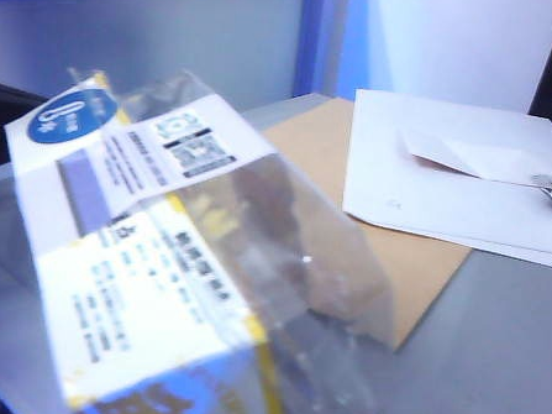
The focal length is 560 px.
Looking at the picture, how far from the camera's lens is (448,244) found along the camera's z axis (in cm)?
26.2

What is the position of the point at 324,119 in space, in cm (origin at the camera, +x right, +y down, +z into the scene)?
(3.3, -6.0, 38.9)

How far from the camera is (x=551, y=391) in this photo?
189 millimetres

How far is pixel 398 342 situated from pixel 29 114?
14.9cm

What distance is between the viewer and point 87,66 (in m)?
0.462

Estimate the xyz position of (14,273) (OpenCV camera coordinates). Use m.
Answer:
(-0.099, 0.025, 0.211)

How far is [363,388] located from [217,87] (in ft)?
1.522

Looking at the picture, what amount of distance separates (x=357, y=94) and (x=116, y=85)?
0.211 meters

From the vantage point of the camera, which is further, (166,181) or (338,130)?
(338,130)

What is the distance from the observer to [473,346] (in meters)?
0.204

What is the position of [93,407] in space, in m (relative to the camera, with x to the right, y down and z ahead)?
(-0.031, 0.034, 0.094)

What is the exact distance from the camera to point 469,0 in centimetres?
62.0

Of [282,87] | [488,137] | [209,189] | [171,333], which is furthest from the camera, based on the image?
[282,87]

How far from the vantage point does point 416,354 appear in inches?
7.76

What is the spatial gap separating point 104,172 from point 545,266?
20.1 centimetres

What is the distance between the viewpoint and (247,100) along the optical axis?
25.32 inches

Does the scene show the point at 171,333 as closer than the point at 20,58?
Yes

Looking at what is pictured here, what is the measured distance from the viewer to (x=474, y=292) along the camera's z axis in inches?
9.15

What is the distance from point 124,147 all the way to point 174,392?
0.083 metres

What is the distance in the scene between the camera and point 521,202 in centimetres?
30.6

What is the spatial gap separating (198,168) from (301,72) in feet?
1.885

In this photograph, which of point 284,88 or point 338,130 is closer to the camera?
point 338,130

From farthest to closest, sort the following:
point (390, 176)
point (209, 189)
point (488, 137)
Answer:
1. point (488, 137)
2. point (390, 176)
3. point (209, 189)
